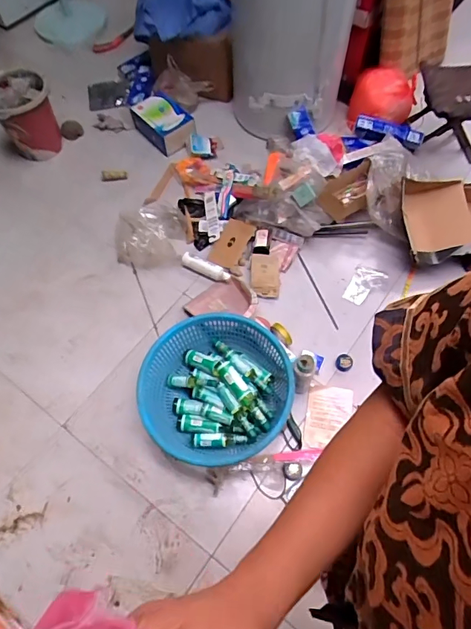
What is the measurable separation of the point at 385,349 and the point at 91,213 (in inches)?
61.97

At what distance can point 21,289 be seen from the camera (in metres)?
1.59

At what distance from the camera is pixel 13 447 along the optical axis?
1308mm

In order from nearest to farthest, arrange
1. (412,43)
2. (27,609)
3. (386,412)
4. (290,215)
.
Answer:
(386,412) < (27,609) < (290,215) < (412,43)

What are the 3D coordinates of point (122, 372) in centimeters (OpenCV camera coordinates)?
(-36.9, 19.0, 141.9)

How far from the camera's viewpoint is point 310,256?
1590 millimetres

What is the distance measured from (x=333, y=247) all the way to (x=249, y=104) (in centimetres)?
59.5

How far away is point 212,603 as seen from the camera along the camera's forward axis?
10.74 inches

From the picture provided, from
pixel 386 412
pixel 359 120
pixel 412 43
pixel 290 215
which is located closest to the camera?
pixel 386 412

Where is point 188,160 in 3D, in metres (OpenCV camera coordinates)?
(-0.181, -0.587, 1.667)

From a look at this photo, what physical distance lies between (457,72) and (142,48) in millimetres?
1264

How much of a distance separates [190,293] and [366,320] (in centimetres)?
61.1

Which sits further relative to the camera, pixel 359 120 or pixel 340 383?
pixel 359 120

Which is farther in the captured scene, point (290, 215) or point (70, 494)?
point (290, 215)

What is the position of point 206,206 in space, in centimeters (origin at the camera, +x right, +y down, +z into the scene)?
(-11.0, -40.4, 162.7)

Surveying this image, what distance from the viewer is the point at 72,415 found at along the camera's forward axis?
1.34m

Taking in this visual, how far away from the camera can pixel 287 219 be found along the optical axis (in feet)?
5.04

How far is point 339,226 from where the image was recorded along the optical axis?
5.319 ft

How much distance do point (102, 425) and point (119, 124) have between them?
1135mm

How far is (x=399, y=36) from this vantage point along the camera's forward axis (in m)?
1.77

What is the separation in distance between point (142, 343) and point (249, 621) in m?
1.22

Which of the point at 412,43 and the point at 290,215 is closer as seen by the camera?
the point at 290,215

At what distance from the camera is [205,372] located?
4.432 ft
